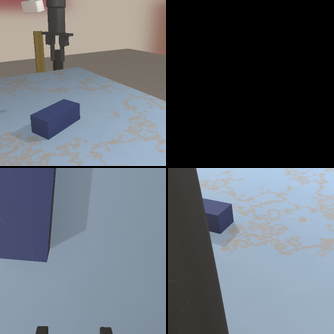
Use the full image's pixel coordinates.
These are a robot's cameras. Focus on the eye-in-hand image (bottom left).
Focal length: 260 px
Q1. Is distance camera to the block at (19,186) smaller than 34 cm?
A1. yep

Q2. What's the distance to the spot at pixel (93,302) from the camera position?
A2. 28.7 cm, roughly.

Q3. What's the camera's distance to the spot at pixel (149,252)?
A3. The spot at pixel (149,252) sits about 27.6 cm away.

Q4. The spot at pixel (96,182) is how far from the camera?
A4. Close to 25.3 cm.

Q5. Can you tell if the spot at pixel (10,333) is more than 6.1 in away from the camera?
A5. yep

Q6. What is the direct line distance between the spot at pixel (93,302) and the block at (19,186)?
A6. 14.7 cm or so.

